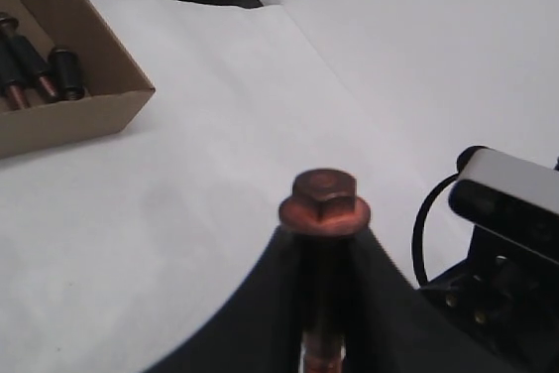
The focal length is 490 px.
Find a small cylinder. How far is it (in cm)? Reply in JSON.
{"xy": [62, 59], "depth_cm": 36.2}
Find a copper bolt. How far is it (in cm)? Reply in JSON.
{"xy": [324, 211], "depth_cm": 9.4}
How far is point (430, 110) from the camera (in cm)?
71.0
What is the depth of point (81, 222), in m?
0.308
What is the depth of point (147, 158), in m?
0.382
